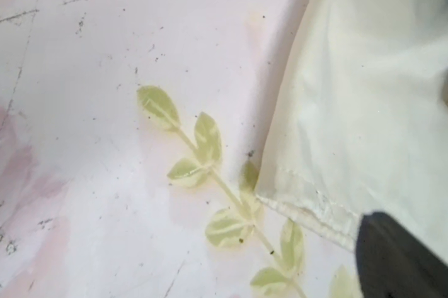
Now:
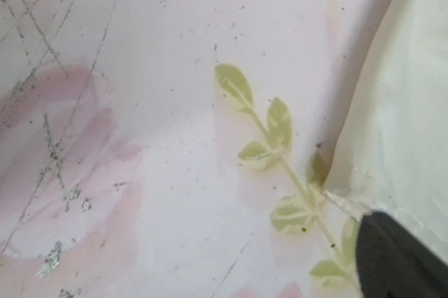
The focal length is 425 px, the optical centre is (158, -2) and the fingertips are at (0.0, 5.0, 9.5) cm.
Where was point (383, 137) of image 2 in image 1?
[308, 135]
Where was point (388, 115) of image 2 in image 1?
[310, 112]
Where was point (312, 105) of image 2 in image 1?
[240, 115]
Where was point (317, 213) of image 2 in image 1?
[254, 222]
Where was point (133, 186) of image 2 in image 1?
[60, 221]
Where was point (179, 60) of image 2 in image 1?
[100, 88]
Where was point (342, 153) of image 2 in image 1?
[268, 156]
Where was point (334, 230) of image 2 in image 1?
[272, 236]
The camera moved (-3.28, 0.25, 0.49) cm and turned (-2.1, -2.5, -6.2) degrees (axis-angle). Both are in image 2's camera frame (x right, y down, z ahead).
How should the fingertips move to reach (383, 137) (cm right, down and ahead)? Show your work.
In image 1: (308, 135)
Lens distortion: small
Without the rotation = (308, 135) rotated by (2.1, 2.5, 6.2) degrees = (312, 136)
Shift in x = 312 - 383 = -71 px
Pixels from centre = 312 - 158 = 154 px
Depth = (focal length * move right - pixels from centre * move ahead) / shift = (425 * (-3.28) - 154 * 0.49) / (-71) = (-1394 - 75.46) / (-71) = -1469.46 / (-71) = 20.7 cm
Right of the camera ≈ 11.0 cm
Down from the camera ≈ 6.4 cm
Offset = (right, down, depth) - fingertips = (11.0, 6.4, 20.7) - (0.0, 5.0, 9.5) = (11.0, 1.4, 11.2) cm
Would the fingertips close on that exact spot? no
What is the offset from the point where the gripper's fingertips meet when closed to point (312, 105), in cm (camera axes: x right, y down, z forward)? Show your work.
In image 1: (240, 115)
Lens distortion: small
Without the rotation = (240, 115) rotated by (2.1, 2.5, 6.2) degrees = (246, 108)
Shift in x = 246 - 312 = -66 px
Pixels from centre = 246 - 158 = 88 px
Depth = (focal length * move right - pixels from centre * move ahead) / shift = (425 * (-3.28) - 88 * 0.49) / (-66) = (-1394 - 43.12) / (-66) = -1437.12 / (-66) = 21.8 cm
Right of the camera ≈ 7.9 cm
Down from the camera ≈ 5.2 cm
Offset = (right, down, depth) - fingertips = (7.9, 5.2, 21.8) - (0.0, 5.0, 9.5) = (7.9, 0.2, 12.3) cm
Would the fingertips close on that exact spot? no
